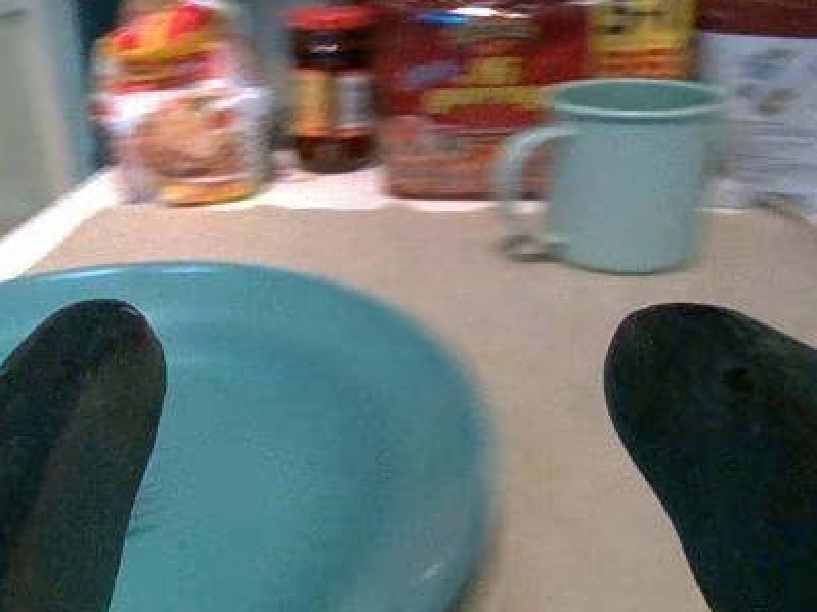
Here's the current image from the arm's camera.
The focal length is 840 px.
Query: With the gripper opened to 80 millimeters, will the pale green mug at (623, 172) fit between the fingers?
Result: no
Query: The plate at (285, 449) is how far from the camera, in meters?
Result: 0.258
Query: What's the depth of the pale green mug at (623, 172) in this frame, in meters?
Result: 0.377
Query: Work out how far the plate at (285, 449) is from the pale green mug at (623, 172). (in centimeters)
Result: 21.2
